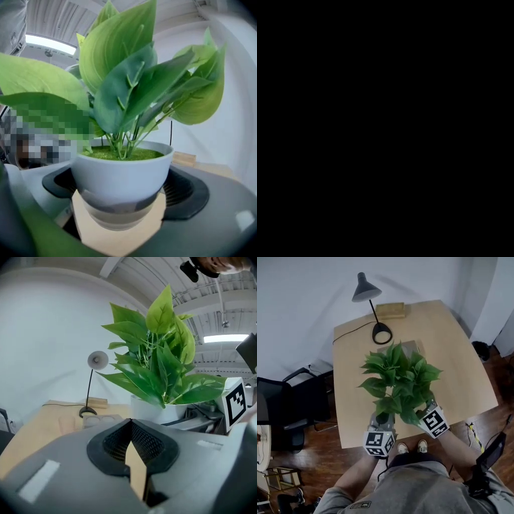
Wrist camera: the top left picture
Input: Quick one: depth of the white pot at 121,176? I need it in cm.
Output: 6
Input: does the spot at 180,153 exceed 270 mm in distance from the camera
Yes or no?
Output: Yes
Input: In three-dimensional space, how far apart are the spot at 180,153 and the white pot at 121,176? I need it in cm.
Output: 78
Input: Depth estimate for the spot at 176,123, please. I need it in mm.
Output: 712
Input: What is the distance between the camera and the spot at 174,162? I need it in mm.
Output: 585
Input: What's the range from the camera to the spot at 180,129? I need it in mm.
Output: 687
